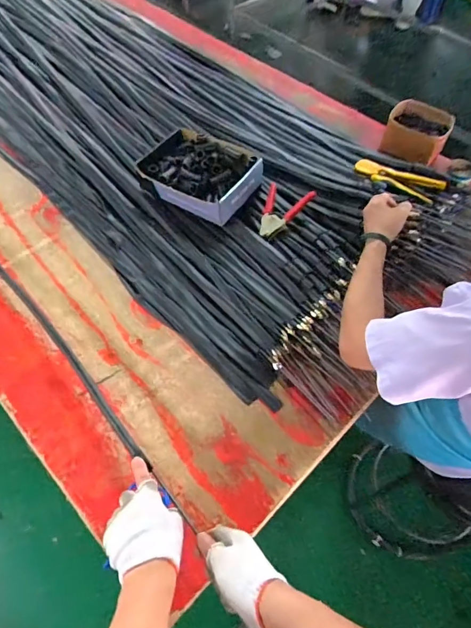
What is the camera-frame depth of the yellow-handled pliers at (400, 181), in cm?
98.3
